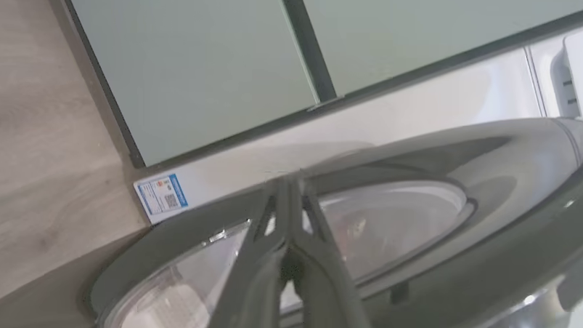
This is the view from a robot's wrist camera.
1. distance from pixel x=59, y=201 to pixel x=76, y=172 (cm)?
6.7
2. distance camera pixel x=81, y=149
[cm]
72.0
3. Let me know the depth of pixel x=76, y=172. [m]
0.699
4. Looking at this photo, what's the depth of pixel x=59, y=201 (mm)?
655
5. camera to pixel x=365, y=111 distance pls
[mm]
480
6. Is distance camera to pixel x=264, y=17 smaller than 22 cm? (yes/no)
No
